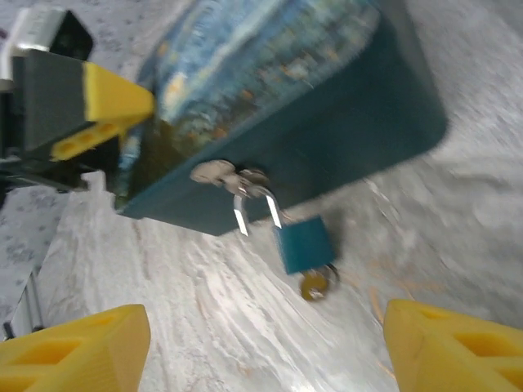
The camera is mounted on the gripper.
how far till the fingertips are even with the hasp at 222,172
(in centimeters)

6.2cm

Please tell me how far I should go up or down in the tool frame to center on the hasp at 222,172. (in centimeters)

2.0cm up

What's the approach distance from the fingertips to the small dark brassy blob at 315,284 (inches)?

2.1in

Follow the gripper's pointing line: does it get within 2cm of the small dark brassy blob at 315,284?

no

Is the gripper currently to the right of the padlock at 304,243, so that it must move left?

no

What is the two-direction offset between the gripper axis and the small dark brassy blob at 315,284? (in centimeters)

2.5cm to the right, 3.6cm down

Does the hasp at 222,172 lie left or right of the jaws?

left

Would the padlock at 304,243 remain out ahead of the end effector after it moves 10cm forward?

no

